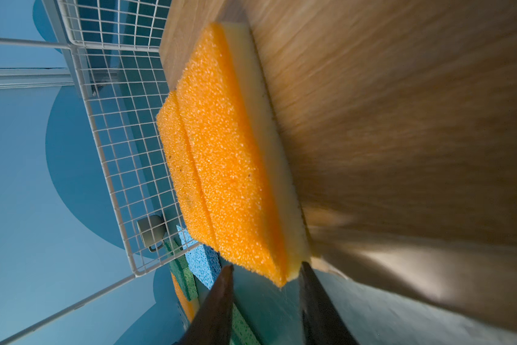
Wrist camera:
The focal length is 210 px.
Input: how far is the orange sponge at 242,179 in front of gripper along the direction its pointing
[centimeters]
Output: 2.1 centimeters
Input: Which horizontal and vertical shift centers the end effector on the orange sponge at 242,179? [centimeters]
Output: 0.9 centimeters left, then 3.9 centimeters up
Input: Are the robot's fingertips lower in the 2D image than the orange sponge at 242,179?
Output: yes
